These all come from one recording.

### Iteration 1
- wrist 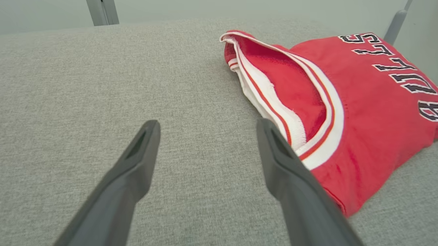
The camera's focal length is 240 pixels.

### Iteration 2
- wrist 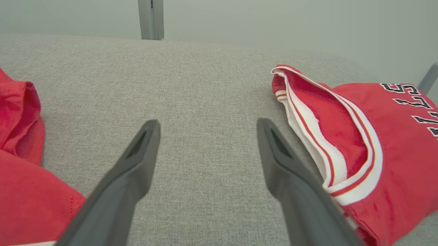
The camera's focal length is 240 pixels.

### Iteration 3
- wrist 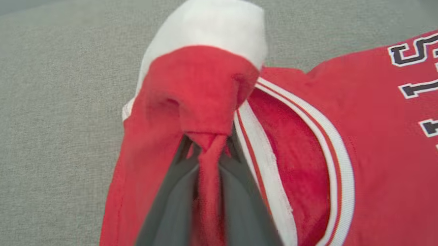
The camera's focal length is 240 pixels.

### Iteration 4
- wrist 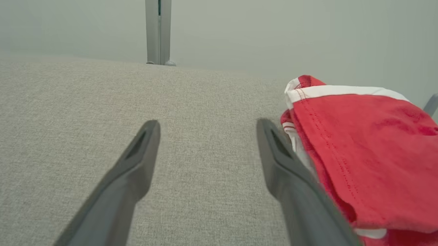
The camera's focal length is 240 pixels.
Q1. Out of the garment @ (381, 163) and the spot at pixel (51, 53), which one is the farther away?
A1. the spot at pixel (51, 53)

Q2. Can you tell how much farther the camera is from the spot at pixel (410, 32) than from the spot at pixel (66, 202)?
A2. 563 millimeters

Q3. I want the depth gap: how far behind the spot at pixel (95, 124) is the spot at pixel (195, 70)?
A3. 187 millimeters

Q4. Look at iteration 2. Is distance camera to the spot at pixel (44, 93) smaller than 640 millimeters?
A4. yes

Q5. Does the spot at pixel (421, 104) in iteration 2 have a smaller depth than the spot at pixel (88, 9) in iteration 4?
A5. yes

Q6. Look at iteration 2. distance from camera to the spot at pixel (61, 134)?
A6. 220 millimeters

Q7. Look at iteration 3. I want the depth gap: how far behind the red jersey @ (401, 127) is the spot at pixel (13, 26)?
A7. 124 millimeters

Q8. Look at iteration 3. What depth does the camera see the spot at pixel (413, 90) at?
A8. 204 millimeters

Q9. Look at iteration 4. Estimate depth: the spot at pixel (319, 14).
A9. 725 millimeters

